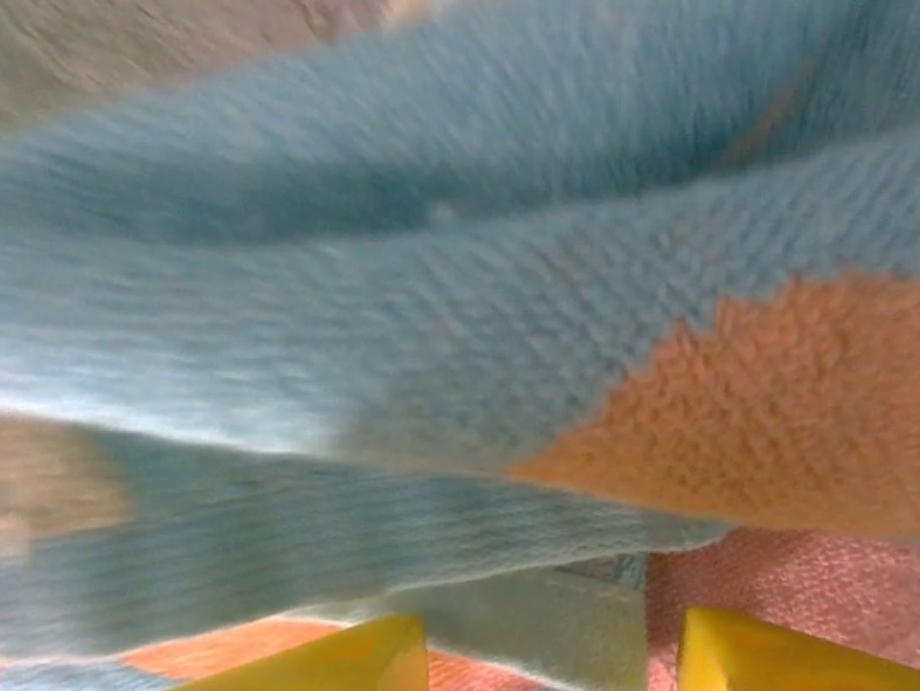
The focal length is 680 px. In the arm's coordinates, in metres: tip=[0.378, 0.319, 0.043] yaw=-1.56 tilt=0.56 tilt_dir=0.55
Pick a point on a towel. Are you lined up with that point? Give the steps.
Towel: at (595, 621)
Spot straight below the gripper: (567, 627)
Error right in the picture ≈ 0.004 m
Error up in the picture ≈ 0.000 m
Picture right, in the arm's axes = (cos(yaw), sin(yaw)) = (cos(-1.56), sin(-1.56)) = (0.011, -1.000)
Picture up, in the arm's axes = (-sin(yaw), cos(yaw)) = (1.000, 0.011)
Move = error right × picture right + error up × picture up = 0.004 × (0.011, -1.000) + 0.000 × (1.000, 0.011) = (0.000, -0.004) m
Target = tip + move = (0.378, 0.319) + (0.000, -0.004) = (0.378, 0.315) m
Length of the move = √(0.000² + (-0.004)²) = 0.004 m
Lined up (within 0.02 m)? 0.004 < 0.02, so yes
